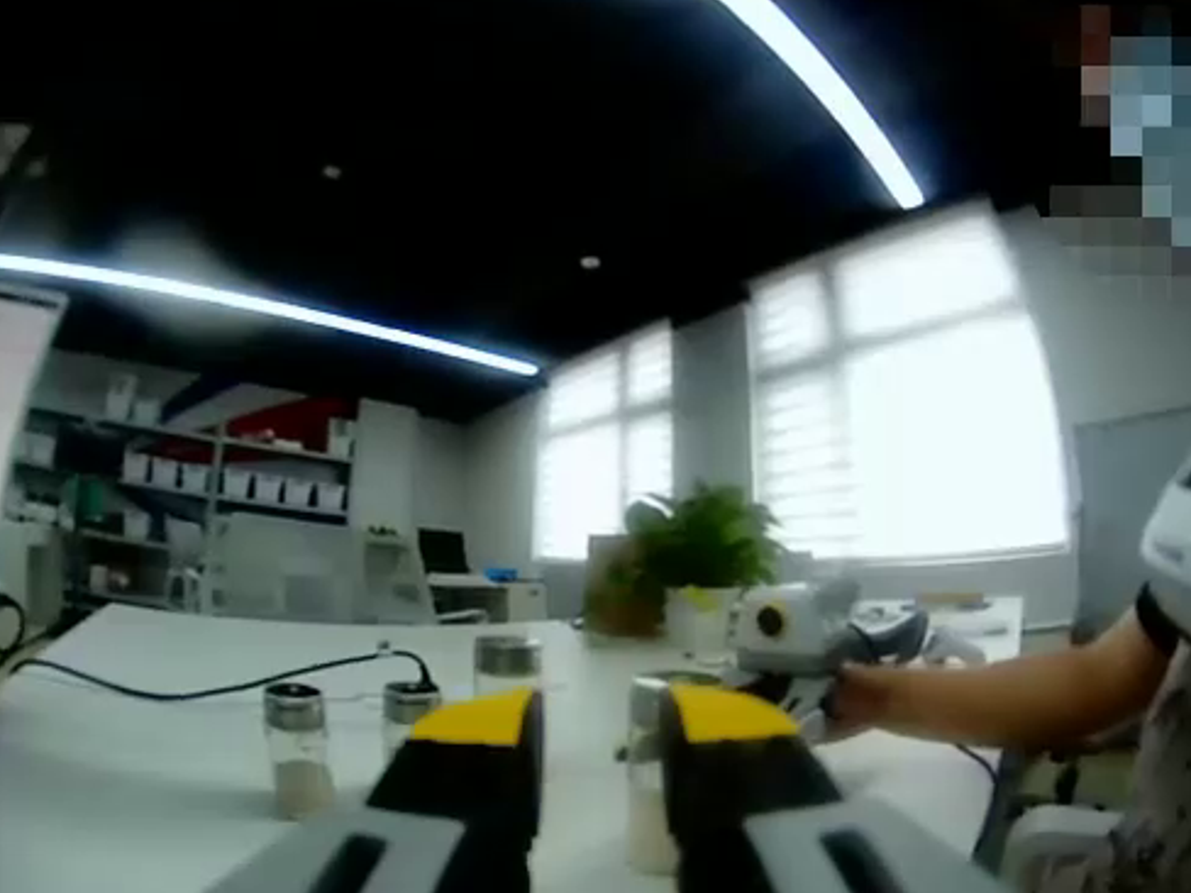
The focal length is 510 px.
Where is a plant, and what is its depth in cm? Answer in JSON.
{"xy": [706, 542], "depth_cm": 108.5}
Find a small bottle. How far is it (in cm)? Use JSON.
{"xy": [294, 708], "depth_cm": 25.4}
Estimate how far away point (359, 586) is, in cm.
143.3
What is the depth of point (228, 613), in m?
1.13
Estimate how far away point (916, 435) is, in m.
2.17
